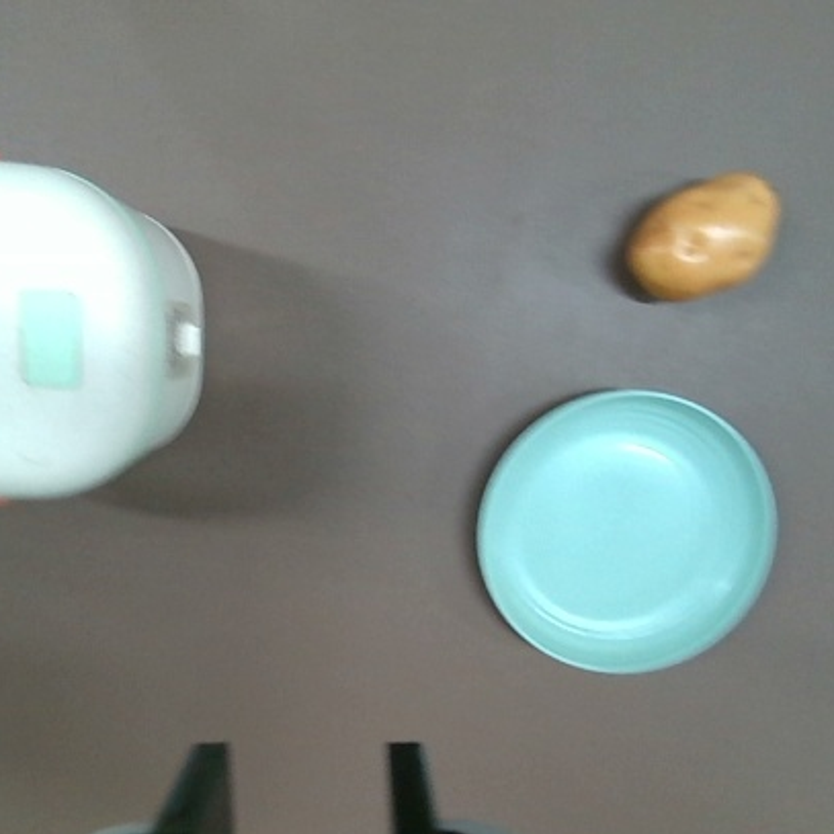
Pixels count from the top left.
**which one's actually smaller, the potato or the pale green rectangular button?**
The pale green rectangular button.

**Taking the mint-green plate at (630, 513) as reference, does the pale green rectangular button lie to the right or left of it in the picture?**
Left.

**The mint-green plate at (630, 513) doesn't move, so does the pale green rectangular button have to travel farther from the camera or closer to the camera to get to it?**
Farther.

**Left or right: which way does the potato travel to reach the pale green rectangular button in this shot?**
Left.

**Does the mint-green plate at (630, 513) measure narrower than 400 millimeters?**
Yes.

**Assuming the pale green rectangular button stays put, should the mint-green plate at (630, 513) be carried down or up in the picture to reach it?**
Up.

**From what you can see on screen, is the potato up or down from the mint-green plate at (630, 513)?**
Up.

